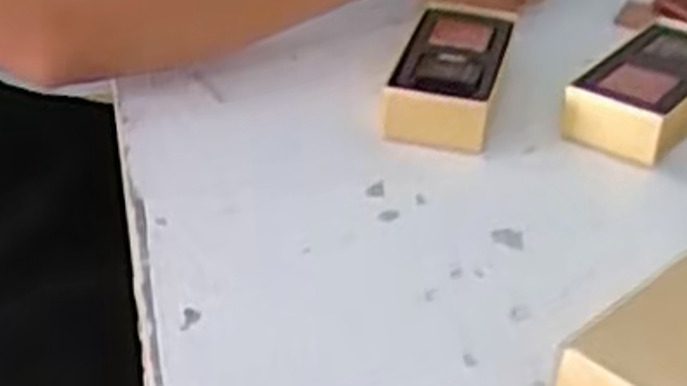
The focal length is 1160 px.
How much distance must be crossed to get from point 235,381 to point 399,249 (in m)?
0.117

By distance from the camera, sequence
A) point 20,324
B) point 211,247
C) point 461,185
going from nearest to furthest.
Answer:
point 211,247 → point 461,185 → point 20,324

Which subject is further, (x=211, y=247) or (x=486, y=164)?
(x=486, y=164)

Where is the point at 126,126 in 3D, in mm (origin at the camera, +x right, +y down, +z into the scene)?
(-121, -37, 637)

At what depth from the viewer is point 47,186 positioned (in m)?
0.854

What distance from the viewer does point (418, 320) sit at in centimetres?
49.8

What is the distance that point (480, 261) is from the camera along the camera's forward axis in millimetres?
545

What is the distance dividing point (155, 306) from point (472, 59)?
9.56 inches

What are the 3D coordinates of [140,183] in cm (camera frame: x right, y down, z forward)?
(-10.3, -0.5, 58.2)

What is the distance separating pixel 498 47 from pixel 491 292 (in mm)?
184

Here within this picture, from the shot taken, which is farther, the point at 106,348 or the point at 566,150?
the point at 106,348

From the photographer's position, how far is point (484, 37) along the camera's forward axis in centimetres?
67.3

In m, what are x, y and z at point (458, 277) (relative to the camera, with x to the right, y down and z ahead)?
(0.052, 0.038, 0.534)

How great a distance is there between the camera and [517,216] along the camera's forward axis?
57.6cm

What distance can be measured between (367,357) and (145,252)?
13.0 cm

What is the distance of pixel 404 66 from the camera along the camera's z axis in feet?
2.079

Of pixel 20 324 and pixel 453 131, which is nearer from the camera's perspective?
pixel 453 131

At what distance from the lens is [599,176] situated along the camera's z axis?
0.614 metres

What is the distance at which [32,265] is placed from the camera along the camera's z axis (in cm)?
74.3

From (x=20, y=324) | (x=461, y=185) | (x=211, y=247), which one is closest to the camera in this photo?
(x=211, y=247)

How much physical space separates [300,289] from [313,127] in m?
0.140

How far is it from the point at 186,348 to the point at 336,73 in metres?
0.246

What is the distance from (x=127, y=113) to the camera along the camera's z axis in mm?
642
